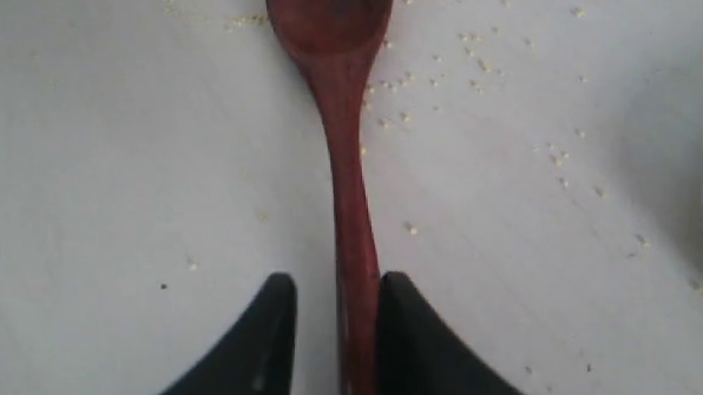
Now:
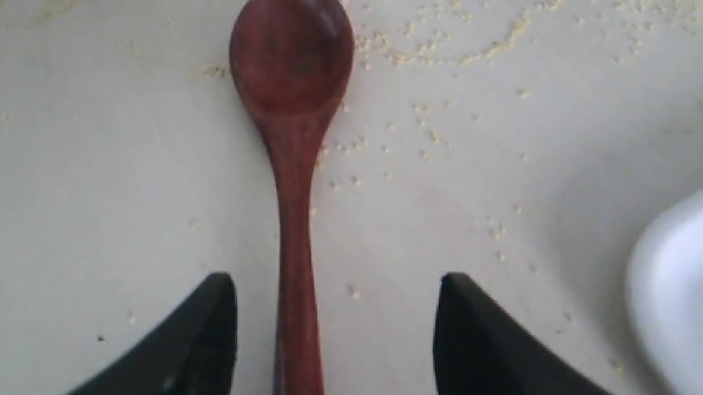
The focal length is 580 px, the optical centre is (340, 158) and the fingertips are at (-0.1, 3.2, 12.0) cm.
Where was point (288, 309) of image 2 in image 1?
[345, 246]
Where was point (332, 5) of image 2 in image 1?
out of view
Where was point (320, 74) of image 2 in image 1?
[360, 11]
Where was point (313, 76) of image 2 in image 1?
[353, 13]
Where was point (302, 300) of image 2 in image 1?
[359, 236]
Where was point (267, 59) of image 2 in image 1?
[304, 1]
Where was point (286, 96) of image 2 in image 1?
[326, 36]
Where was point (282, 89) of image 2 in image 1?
[322, 29]
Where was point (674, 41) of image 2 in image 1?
out of view
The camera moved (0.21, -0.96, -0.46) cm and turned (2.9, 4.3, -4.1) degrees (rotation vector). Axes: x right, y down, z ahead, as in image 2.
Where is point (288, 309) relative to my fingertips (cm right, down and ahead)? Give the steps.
In image 1: (345, 246)
Lens distortion: small
Without the rotation = (345, 246) rotated by (-2.9, -4.3, 4.1) degrees = (294, 275)
Parallax in y = 275 - 309 = -34 px
Pixels from centre = 275 - 158 = 117 px
Depth = (focal length * move down - pixels from centre * move ahead) / parallax = (580 * (-0.96) - 117 * (-0.46)) / (-34) = (-556.8 - (-53.82)) / (-34) = -502.98 / (-34) = 14.8 cm
Right of the camera = (x - centre x) * depth / focal length = (288 - 340) * 14.8 / 580 = -1.3 cm
Down from the camera = (y - centre y) * depth / focal length = (309 - 158) * 14.8 / 580 = 3.9 cm
Offset = (right, down, depth) - fingertips = (-1.3, 3.9, 14.8) - (-0.1, 3.2, 12.0) = (-1.2, 0.7, 2.8) cm
If I closed now, would that point be between the fingertips? no
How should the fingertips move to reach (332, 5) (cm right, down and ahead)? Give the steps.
In image 1: out of view, so can't triangulate
Depth by eye: about 20.0 cm
Right of the camera = (x - centre x) * depth / focal length = (332 - 340) * 20.0 / 580 = -0.3 cm
Down from the camera = (y - centre y) * depth / focal length = (5 - 158) * 20.0 / 580 = -5.3 cm
Offset = (right, down, depth) - fingertips = (-0.3, -5.3, 20.0) - (-0.1, 3.2, 12.0) = (-0.2, -8.5, 8.0) cm
If I closed now, would that point be between the fingertips? no
